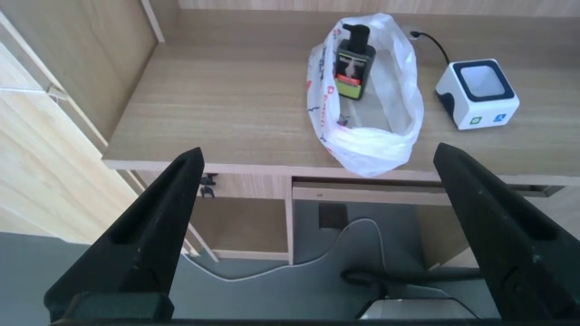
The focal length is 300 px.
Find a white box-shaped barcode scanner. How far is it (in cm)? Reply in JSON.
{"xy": [478, 98], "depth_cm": 47.8}
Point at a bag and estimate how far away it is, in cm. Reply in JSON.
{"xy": [373, 117], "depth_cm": 52.9}
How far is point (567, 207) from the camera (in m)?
0.568
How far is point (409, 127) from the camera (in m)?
0.423
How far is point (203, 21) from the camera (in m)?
0.703
